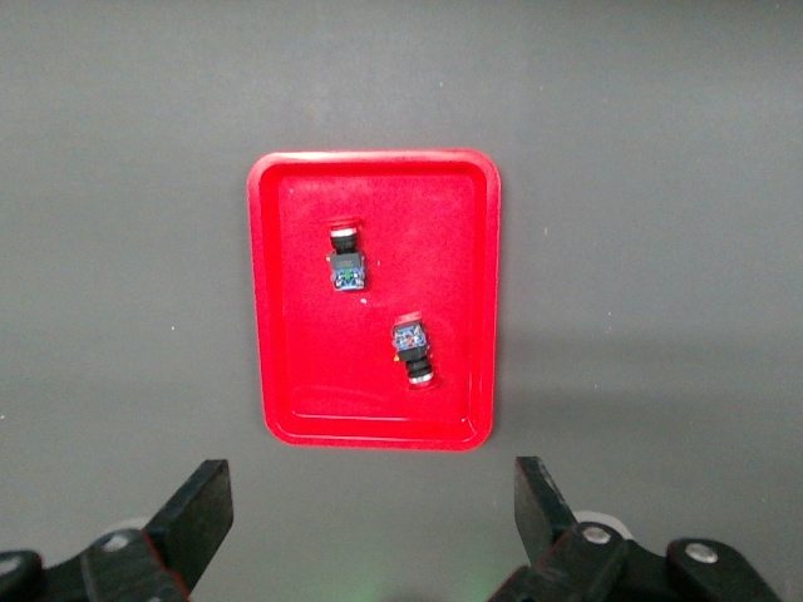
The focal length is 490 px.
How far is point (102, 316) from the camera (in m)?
0.590
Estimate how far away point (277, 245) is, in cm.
54.8
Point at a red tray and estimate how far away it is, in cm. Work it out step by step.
Location: (424, 206)
Edge pixels: (373, 152), (373, 447)
Apparent size = 447 - 152 = 295 px
True size ~ 33.1 cm
Depth = focal length * true size / apparent size = 490 * 33.1 / 295 = 55.0 cm
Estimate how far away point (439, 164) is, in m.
0.504
